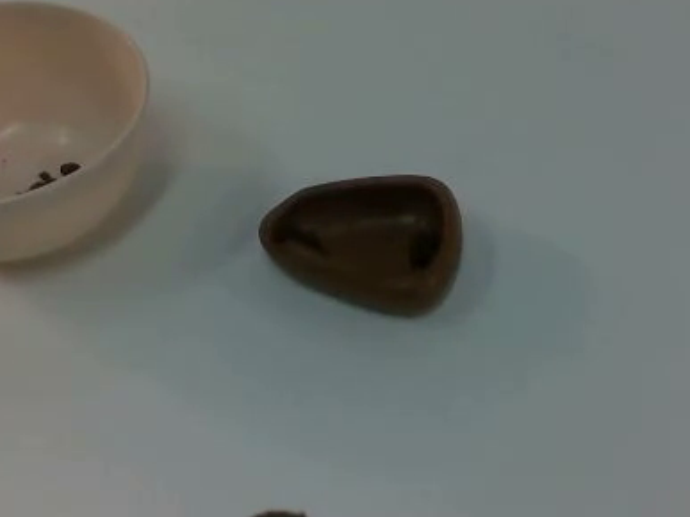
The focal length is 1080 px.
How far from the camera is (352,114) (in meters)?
0.592

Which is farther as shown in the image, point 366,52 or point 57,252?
point 366,52

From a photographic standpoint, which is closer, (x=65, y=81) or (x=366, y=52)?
(x=65, y=81)

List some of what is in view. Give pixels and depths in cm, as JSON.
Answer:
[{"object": "cup", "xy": [366, 241], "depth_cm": 51.5}]

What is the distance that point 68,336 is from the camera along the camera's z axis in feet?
1.620

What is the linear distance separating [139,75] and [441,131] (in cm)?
16.3

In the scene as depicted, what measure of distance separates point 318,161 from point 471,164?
0.261ft

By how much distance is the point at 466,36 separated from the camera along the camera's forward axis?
2.085ft

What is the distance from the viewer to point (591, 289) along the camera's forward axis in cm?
50.3

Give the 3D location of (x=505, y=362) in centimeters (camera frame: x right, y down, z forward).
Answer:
(7.1, 4.6, 47.7)

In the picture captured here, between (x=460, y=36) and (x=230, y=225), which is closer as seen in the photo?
(x=230, y=225)

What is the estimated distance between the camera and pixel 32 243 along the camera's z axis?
483 mm

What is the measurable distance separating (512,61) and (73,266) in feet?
0.887

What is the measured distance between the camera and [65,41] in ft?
1.808

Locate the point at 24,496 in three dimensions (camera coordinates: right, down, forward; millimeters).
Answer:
(-129, 96, 438)

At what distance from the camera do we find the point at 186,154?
1.882 ft

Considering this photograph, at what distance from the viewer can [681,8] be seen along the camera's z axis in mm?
649

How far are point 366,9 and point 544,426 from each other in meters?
0.308
